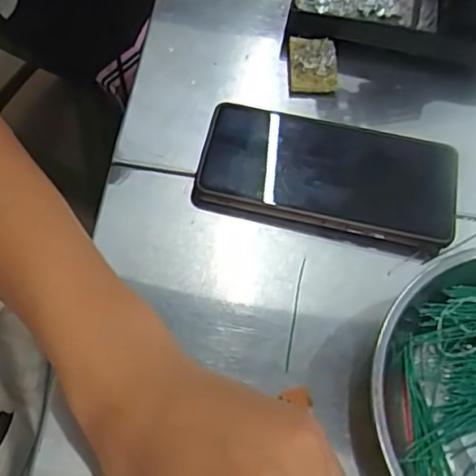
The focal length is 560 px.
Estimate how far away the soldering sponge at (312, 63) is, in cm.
42.1
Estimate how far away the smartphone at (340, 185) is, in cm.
37.3
